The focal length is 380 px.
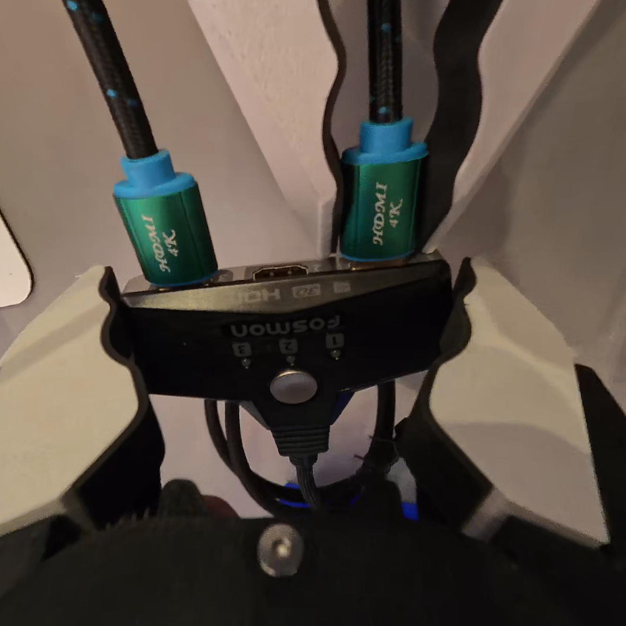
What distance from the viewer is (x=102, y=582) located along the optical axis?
0.047 meters

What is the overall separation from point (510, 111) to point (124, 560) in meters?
0.097

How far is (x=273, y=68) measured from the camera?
2.49 inches

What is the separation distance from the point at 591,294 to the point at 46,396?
26.9cm

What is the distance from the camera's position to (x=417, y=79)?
19.7cm

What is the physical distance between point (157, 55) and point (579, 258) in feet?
0.879

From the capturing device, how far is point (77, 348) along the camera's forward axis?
0.082 metres

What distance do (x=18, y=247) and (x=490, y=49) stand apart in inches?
13.25

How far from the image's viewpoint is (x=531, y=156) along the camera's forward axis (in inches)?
8.09

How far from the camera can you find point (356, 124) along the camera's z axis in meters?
0.208

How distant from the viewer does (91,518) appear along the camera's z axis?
0.063 metres

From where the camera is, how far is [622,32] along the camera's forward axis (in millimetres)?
177

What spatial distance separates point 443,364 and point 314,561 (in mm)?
48

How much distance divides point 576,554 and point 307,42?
8.7 centimetres

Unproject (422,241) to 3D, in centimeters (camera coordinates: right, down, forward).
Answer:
(2.8, -2.0, 10.2)

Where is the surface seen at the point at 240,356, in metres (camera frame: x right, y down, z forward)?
(-0.021, 0.012, 0.108)

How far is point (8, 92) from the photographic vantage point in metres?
0.223

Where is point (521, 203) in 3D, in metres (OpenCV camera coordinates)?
(0.114, -0.062, 0.217)
